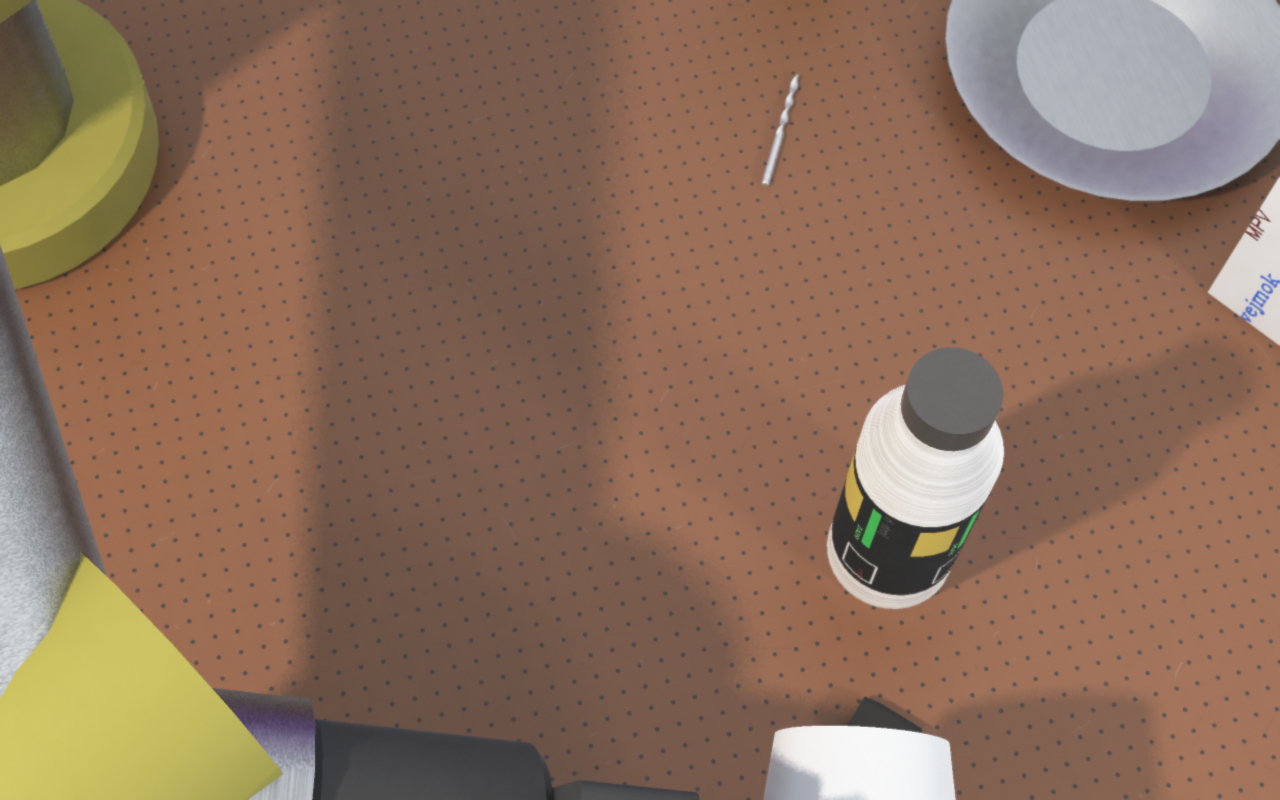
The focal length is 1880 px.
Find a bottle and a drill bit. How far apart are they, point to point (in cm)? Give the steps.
Bottle: at (918, 480), depth: about 60.3 cm
Drill bit: at (779, 135), depth: about 78.1 cm
Gap across the image: about 13.9 cm
Depth gap = 78.1 - 60.3 = 17.8 cm
Distance = sqrt(gap across the image^2 + depth gap^2) = sqrt(13.9^2 + 17.8^2) = 22.6 cm
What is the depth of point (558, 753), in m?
0.67
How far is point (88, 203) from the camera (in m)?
0.72
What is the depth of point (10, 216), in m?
0.72
